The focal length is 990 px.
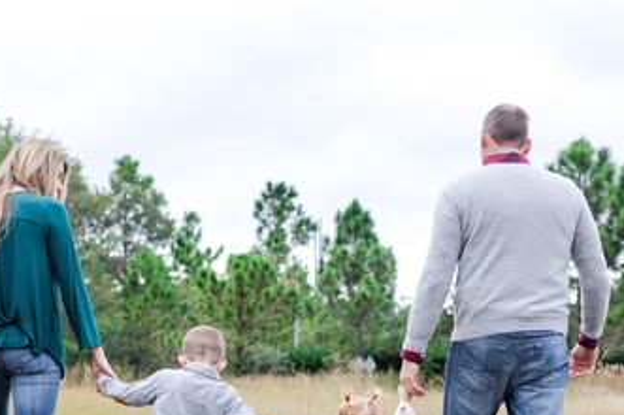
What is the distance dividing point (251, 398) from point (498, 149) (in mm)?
8688

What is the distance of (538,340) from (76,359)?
17.1 meters

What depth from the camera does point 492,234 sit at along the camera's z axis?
3914 mm

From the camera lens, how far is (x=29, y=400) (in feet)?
12.9

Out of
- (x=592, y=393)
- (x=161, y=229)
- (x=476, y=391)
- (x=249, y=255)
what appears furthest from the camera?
(x=161, y=229)

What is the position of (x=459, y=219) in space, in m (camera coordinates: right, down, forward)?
(0.58, 0.05, 3.98)

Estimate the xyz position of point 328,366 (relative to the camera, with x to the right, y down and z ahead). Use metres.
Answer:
(0.36, 3.40, 20.97)

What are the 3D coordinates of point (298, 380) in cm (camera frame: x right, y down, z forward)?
(-20, 263, 1495)

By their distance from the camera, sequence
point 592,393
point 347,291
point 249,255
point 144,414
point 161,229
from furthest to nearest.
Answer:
point 161,229 → point 347,291 → point 249,255 → point 592,393 → point 144,414

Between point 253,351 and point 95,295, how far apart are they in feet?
12.3

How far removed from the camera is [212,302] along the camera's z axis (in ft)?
60.4

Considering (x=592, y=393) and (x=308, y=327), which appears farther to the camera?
(x=308, y=327)

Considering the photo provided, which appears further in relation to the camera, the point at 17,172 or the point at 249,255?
the point at 249,255

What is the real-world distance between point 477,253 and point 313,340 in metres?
25.9

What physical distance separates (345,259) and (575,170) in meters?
9.88

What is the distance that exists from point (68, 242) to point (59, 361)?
50 cm

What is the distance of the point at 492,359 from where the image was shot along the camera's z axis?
12.5ft

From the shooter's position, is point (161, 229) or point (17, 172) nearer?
point (17, 172)

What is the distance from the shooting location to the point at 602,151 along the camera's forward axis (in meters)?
30.1

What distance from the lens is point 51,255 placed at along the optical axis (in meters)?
4.11

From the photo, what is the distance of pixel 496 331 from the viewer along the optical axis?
3818 millimetres

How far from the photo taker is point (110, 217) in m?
43.1

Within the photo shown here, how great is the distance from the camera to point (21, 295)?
13.0ft
